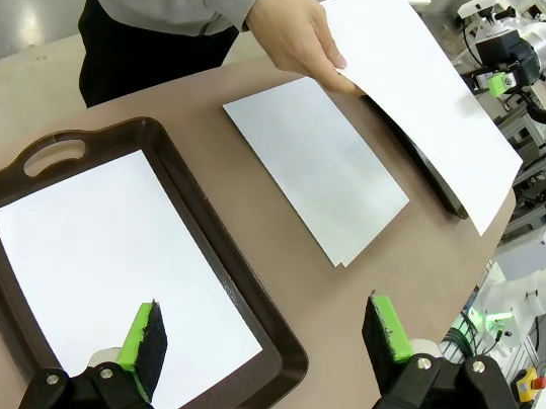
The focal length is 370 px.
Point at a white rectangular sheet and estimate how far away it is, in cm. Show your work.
Pixel: (326, 170)
Endpoints: (271, 89), (374, 237)
Apparent span = sqrt((374 - 271)^2 + (237 - 89)^2) = 180 px
Physical span: about 30.0 cm
Distance from the camera = focal length * physical span / apparent span = 370 * 30.0 / 180 = 61.7 cm
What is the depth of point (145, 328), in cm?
11.5
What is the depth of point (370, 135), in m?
0.661
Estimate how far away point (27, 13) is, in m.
1.507
